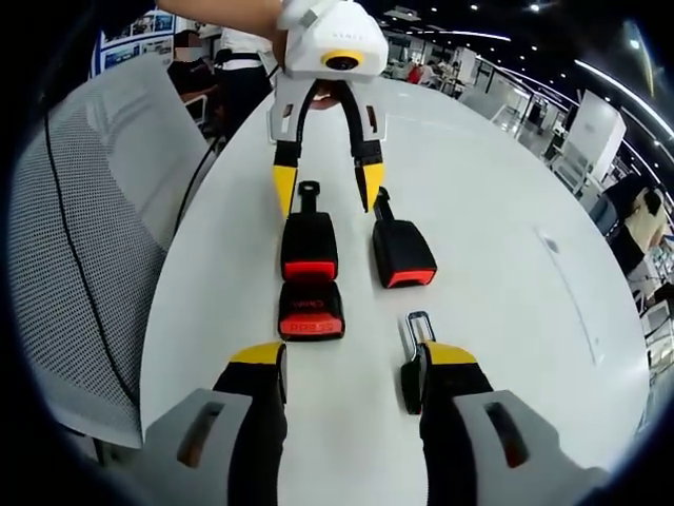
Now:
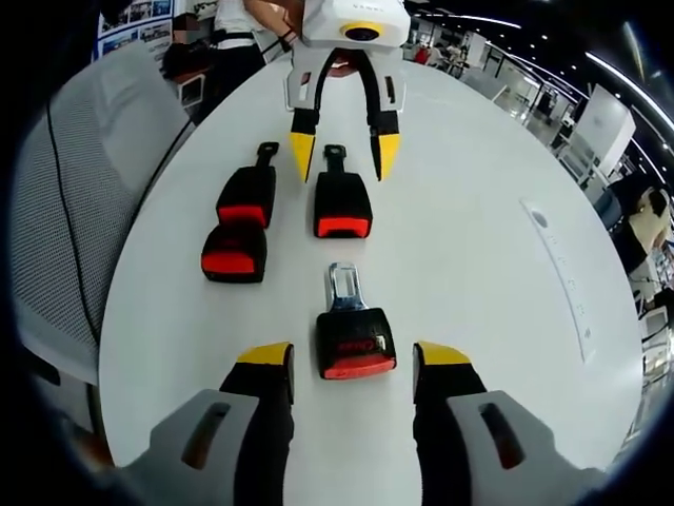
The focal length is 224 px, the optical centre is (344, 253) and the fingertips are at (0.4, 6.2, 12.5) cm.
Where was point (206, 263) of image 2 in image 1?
[285, 326]
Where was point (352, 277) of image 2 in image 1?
[424, 324]
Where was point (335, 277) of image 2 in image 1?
[413, 326]
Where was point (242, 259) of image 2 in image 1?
[328, 320]
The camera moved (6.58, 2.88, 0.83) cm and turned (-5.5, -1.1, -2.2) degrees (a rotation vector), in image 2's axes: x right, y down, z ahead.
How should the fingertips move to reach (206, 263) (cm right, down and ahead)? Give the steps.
Match in image 1: (285, 326)
Lens distortion: too large to triangulate
Depth by eye ≈ 15.0 cm
Right of the camera ≈ -10.7 cm
Down from the camera ≈ 0.7 cm
Offset = (right, down, depth) - fingertips = (-10.7, 0.7, 15.0) - (0.4, 6.2, 12.5) = (-11.1, -5.5, 2.5) cm
If I closed now, would that point be between the fingertips? no
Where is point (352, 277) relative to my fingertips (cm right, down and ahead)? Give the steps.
Match in image 1: (424, 324)
Lens distortion: too large to triangulate
Depth by eye ≈ 18.2 cm
Right of the camera = (x - centre x) · depth / focal length = (352 - 344) · 18.2 / 224 = 0.7 cm
Down from the camera = (y - centre y) · depth / focal length = (277 - 253) · 18.2 / 224 = 1.9 cm
Offset = (right, down, depth) - fingertips = (0.7, 1.9, 18.2) - (0.4, 6.2, 12.5) = (0.3, -4.3, 5.7) cm
If I closed now, would that point be between the fingertips? no
